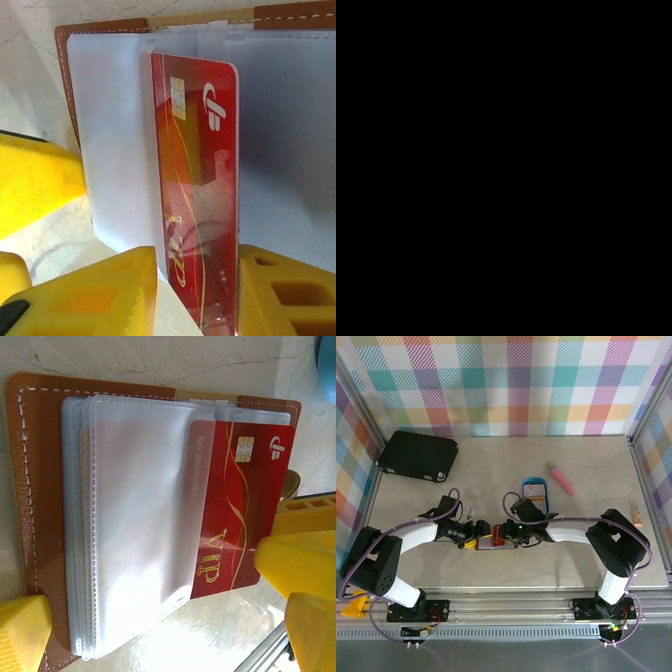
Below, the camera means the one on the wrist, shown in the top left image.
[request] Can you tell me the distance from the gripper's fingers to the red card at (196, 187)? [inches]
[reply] 0.8in
